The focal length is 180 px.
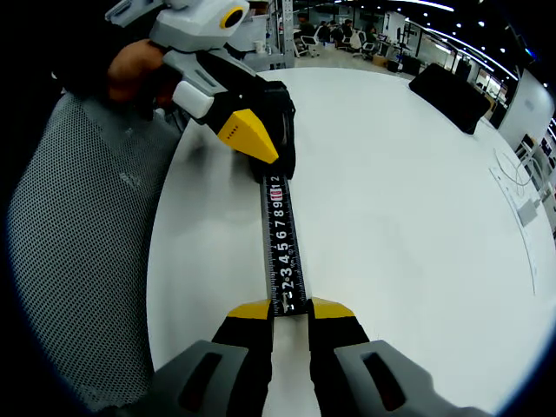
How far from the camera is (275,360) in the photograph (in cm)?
10.1

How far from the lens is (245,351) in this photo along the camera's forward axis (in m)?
0.054

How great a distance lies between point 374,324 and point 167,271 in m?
0.181

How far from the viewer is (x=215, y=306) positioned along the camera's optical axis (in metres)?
0.124

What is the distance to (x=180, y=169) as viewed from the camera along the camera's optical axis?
0.205 meters

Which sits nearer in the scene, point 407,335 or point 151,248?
point 407,335

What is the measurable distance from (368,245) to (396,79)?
59.5 centimetres

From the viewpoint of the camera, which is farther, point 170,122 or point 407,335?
point 170,122

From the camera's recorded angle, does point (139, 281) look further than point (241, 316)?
Yes

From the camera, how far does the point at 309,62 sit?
2.598 m

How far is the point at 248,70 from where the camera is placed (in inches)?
6.24

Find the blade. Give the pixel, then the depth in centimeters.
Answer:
[283, 234], 13.9 centimeters

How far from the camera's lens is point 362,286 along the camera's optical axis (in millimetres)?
125

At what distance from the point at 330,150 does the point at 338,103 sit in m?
0.137

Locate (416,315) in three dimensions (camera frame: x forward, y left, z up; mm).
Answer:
(106, -108, -84)

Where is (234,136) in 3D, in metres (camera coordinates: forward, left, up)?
(0.126, 0.037, 0.057)

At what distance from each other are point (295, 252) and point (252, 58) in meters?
0.990

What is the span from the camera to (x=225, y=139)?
12.8cm
